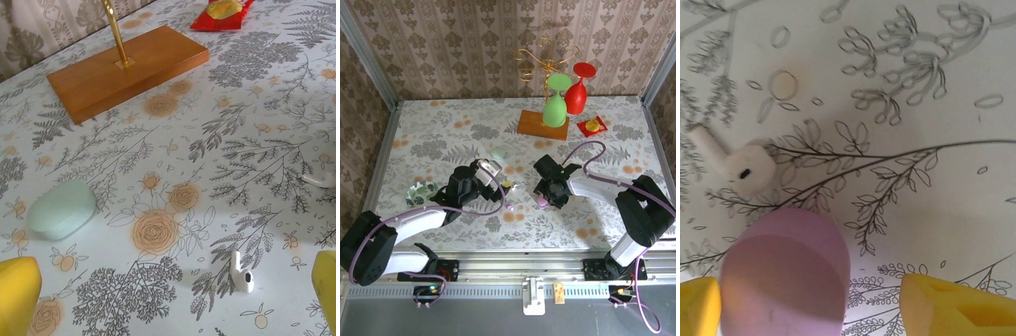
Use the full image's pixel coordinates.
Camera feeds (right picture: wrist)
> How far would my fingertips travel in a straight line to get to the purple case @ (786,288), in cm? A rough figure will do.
It's 1 centimetre.
